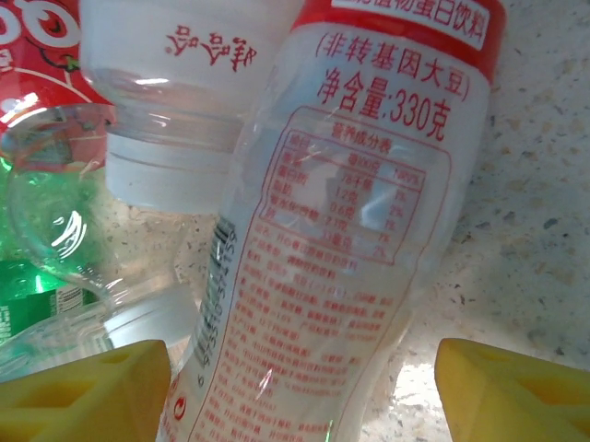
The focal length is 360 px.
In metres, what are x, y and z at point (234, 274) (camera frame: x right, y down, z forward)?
(-0.013, 0.010, 0.074)

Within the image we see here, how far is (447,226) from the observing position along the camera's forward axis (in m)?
0.073

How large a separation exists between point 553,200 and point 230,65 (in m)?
0.087

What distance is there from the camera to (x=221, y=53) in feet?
0.263

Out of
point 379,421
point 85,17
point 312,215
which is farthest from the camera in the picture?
point 379,421

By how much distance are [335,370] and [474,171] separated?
0.220ft

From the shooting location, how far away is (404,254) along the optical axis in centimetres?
6.8

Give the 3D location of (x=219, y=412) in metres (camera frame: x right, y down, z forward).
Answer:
(-0.016, 0.041, 0.077)

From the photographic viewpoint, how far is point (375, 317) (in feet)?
0.229

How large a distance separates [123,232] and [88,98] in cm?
7.9

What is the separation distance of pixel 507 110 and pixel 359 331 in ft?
0.233

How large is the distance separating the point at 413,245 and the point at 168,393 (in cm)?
7.1

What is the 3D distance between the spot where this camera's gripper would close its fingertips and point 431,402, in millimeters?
51

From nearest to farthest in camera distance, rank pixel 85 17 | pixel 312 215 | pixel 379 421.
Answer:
pixel 312 215 < pixel 85 17 < pixel 379 421

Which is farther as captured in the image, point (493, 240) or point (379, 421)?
point (379, 421)

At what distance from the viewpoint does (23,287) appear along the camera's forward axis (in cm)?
15.7

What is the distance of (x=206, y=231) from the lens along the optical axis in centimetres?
15.2

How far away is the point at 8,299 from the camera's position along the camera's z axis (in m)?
0.154

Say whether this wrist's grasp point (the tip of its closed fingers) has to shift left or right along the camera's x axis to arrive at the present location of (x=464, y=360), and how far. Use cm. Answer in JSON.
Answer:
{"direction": "right", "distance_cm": 3.6}

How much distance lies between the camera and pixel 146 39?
0.078 meters

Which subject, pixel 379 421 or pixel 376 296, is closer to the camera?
pixel 376 296

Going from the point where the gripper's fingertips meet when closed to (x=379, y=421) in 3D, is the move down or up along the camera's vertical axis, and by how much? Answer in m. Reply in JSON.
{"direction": "down", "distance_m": 0.033}

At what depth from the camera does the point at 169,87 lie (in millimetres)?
82

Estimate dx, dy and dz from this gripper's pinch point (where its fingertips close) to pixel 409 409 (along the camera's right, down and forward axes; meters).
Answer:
(0.036, 0.026, 0.024)

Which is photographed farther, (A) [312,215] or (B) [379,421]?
(B) [379,421]

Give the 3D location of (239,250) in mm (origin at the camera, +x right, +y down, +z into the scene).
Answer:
(-11, 5, 73)
